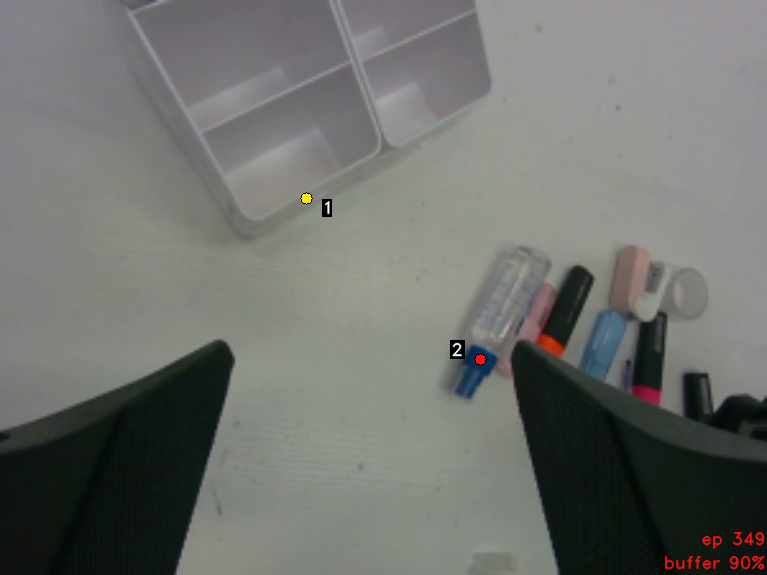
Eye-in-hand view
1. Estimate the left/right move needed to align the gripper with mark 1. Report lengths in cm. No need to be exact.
Estimate: 4 cm to the left.
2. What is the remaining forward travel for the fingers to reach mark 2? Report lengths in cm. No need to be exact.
11 cm more.
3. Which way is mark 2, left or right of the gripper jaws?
Going by the photo, right.
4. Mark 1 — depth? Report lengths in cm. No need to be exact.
I'd say 28 cm.
